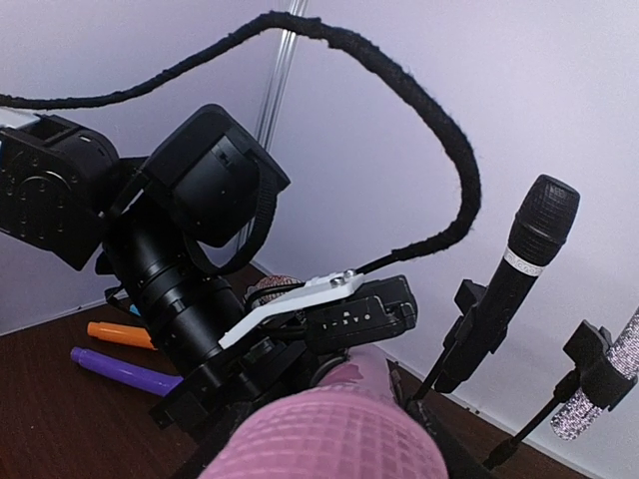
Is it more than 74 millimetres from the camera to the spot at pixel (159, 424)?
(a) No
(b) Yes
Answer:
(b)
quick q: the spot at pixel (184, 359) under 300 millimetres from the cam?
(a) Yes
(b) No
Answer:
(a)
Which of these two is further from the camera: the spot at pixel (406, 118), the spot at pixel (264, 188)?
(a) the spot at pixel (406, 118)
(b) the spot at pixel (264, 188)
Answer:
(a)
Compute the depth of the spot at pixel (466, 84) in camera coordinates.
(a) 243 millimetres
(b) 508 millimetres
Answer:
(b)
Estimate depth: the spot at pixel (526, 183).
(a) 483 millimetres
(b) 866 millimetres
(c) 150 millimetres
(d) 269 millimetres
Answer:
(a)
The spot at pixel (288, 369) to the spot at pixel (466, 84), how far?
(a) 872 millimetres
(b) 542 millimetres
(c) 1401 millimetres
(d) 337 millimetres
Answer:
(b)
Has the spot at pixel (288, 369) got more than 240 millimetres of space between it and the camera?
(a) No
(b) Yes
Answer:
(a)
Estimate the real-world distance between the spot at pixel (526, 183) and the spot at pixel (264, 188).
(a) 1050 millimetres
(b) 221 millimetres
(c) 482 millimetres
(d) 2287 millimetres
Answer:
(c)
